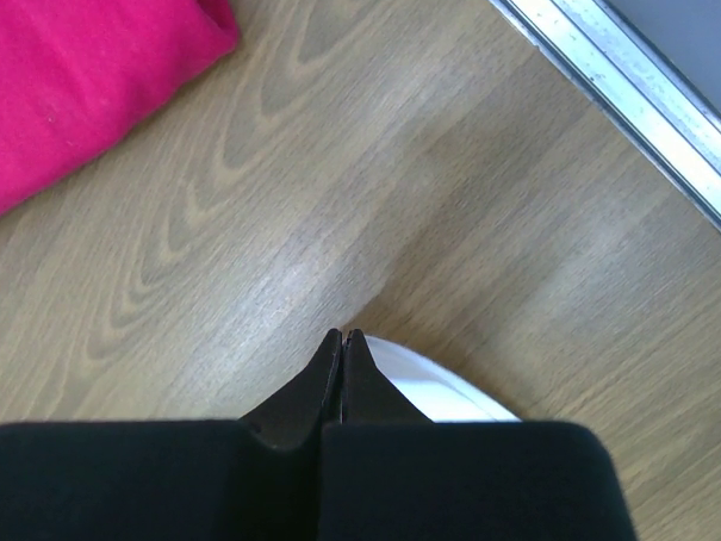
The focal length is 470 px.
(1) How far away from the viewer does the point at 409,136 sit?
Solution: roughly 17.3 centimetres
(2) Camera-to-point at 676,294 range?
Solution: roughly 17.2 centimetres
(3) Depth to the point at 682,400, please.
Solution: roughly 18.1 centimetres
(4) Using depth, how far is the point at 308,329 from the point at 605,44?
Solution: roughly 16.0 centimetres
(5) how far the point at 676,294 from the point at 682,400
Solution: roughly 4.4 centimetres
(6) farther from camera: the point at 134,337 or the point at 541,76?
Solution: the point at 134,337
